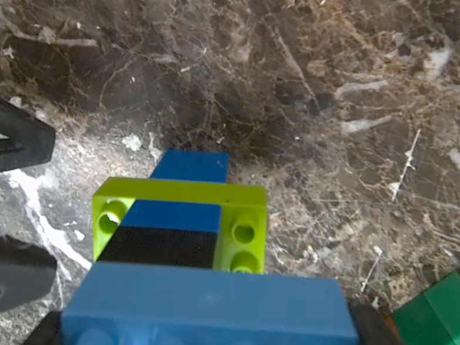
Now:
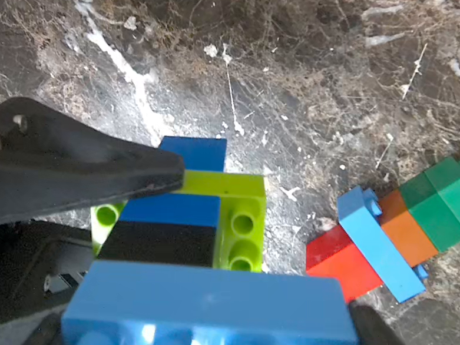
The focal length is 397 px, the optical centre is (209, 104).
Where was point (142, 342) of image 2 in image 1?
moved
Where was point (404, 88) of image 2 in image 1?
[394, 186]
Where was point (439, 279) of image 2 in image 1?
out of view
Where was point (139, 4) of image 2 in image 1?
[25, 80]
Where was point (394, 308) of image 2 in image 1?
out of view
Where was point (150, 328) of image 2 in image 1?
moved
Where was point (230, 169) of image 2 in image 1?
hidden
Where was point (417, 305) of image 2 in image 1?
out of view
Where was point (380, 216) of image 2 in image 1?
out of view
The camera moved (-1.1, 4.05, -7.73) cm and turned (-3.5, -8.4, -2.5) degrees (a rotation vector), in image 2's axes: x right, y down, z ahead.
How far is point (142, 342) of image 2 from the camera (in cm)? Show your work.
Same point in image 1: it moved, so can't triangulate
Estimated depth: about 8.4 cm
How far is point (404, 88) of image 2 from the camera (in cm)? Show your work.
Same point in image 1: (394, 186)
Lens distortion: small, but non-square pixels can throw off triangulation
Estimated depth: about 25.7 cm
